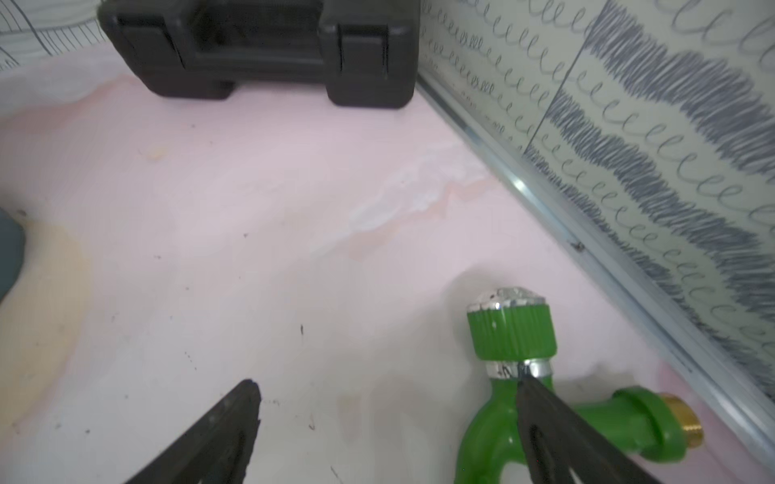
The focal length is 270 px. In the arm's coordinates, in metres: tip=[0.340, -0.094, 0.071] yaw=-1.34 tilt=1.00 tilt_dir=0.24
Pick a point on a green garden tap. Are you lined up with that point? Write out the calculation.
Green garden tap: pixel (512, 336)
Spot straight below the gripper: (386, 397)
Gap right in the picture ≈ 0.058 m
Gap up in the picture ≈ 0.022 m
Picture right, in the arm's axes = (cos(yaw), sin(yaw)) = (cos(-1.34), sin(-1.34)) = (0.229, -0.973)
Picture up, in the arm's axes = (-sin(yaw), cos(yaw)) = (0.973, 0.229)
Move = gap right × picture right + gap up × picture up = 0.058 × (0.229, -0.973) + 0.022 × (0.973, 0.229) = (0.035, -0.051) m
Target = tip + move = (0.340, -0.094) + (0.035, -0.051) = (0.375, -0.145) m
Length of the move = √(0.035² + (-0.051)²) = 0.062 m
Lined up (within 0.02 m)? 0.062 ≥ 0.02, so no
